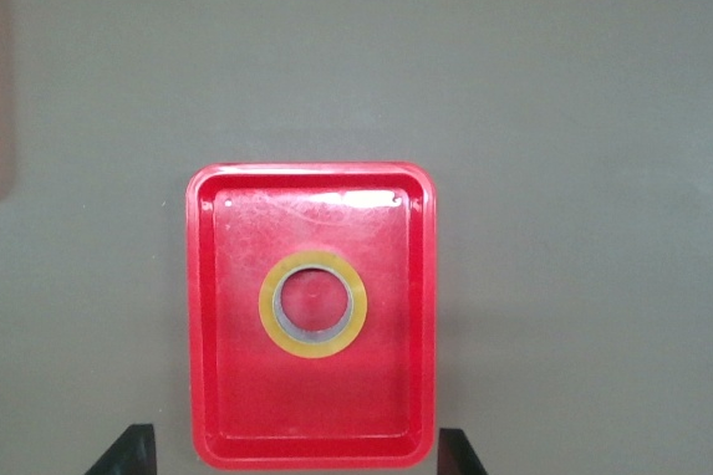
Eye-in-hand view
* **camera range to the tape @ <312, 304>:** 54.5 centimetres
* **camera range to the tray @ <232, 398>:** 55.0 centimetres
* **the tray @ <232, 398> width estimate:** 26.4 centimetres
